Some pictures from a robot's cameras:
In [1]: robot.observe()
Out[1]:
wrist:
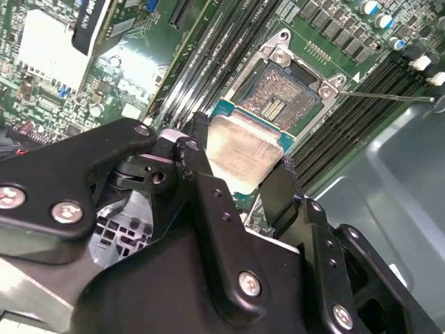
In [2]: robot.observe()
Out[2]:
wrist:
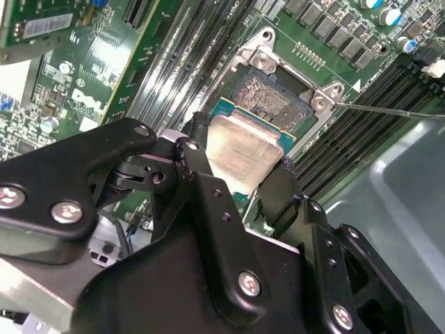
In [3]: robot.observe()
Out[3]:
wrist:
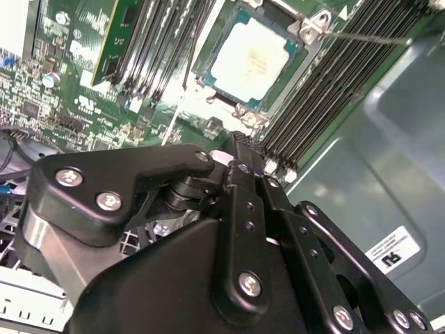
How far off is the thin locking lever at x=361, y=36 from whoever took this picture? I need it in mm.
182 mm.

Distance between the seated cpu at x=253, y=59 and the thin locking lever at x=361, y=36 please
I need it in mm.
Looks like 73 mm.

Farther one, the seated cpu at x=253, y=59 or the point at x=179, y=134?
Looks like the point at x=179, y=134.

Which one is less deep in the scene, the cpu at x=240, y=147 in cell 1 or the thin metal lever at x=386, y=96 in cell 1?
The cpu, by the look of it.

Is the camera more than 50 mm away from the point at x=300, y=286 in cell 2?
yes

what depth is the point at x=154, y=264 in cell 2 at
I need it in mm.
The depth is 62 mm.

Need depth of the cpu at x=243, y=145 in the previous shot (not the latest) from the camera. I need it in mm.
It's about 142 mm away.

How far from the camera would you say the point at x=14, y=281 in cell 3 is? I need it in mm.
Roughly 213 mm.

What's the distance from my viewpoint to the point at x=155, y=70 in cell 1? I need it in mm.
210 mm from the camera.

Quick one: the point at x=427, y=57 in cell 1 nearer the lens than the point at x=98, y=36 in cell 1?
no

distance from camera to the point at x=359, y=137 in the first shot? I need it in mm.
It's 235 mm away.

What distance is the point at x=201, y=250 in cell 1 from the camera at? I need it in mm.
Somewhere near 71 mm.

